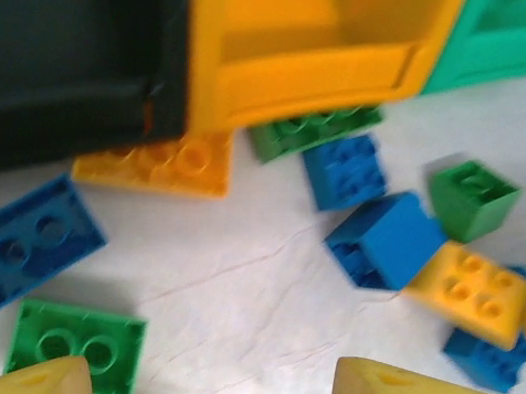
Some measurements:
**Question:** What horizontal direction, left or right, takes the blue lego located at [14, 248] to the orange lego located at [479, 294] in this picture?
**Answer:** right

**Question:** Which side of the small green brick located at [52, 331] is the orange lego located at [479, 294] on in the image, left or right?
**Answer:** right

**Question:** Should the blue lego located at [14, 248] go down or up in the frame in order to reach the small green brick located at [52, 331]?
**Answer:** down

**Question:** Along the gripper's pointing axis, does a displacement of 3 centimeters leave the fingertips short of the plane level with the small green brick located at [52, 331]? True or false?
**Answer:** true

